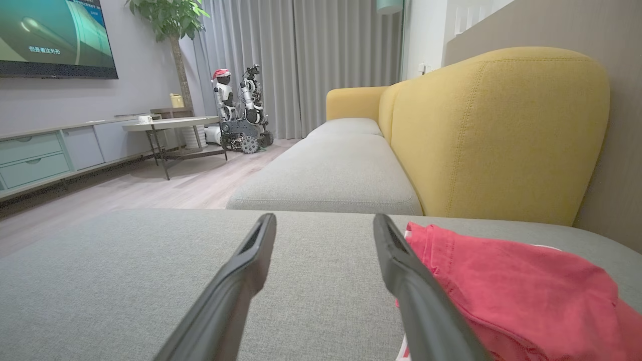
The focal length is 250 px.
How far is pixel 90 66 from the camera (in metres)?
2.112

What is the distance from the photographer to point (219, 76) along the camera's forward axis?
338.8 cm

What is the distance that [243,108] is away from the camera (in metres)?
3.004

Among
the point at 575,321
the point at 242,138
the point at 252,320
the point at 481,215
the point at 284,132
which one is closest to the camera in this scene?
the point at 575,321

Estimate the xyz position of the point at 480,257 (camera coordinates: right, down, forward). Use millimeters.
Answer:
(134, 48, 206)

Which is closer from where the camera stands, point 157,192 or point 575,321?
point 575,321

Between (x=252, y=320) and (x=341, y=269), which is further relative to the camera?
(x=341, y=269)

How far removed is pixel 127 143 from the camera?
224.9 cm

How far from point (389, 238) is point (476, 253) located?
0.519 feet

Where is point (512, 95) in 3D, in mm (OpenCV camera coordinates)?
(367, -203, 463)

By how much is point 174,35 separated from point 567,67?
3.701m

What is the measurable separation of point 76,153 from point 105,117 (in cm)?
66.1

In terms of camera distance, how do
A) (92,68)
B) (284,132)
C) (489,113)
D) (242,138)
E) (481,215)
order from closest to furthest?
1. (489,113)
2. (481,215)
3. (92,68)
4. (242,138)
5. (284,132)

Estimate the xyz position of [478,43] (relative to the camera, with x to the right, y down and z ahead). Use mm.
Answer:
(720, -723, 1106)

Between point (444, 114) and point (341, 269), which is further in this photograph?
point (444, 114)

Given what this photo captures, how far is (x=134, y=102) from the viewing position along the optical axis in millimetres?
2588

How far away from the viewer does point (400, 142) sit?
3.770ft

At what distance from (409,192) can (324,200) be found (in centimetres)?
24.0

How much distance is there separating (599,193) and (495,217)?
20.4 centimetres

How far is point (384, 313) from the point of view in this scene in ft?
0.819

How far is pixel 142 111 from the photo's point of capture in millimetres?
2693

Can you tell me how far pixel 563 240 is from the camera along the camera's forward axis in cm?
38.7

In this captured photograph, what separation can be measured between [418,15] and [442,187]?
252.4cm
